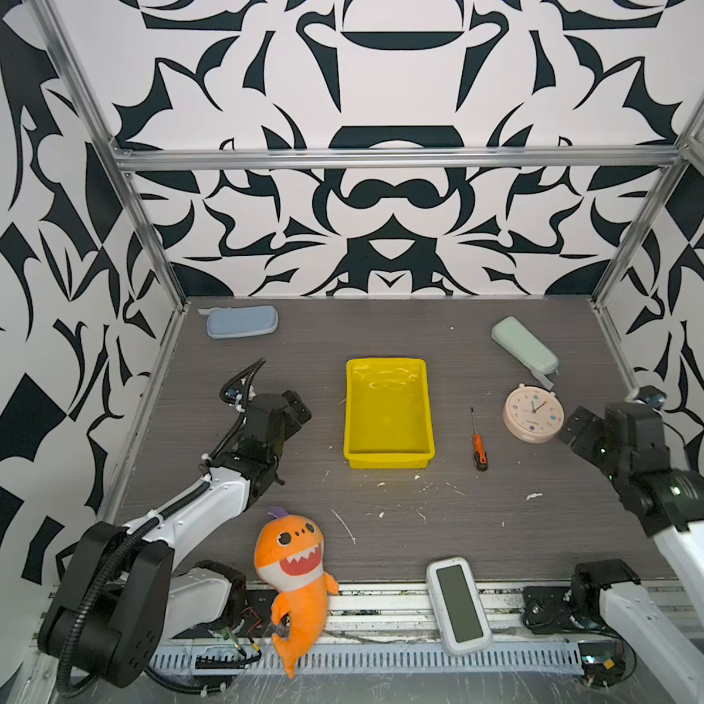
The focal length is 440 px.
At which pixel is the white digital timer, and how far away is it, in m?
(465, 627), 0.700 m
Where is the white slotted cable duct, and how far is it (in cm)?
(267, 662), 71.2 cm
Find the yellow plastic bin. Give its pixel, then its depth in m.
(388, 423), 0.993 m
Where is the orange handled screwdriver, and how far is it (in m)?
(480, 459), 0.914 m
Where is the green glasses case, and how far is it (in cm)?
(514, 335), 112.7 cm
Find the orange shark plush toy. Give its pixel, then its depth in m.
(289, 552), 0.741 m
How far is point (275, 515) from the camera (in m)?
0.798
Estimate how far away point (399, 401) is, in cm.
104.3
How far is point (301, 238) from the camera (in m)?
1.125
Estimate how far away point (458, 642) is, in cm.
68.5
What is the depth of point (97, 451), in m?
0.908
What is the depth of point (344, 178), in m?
1.013
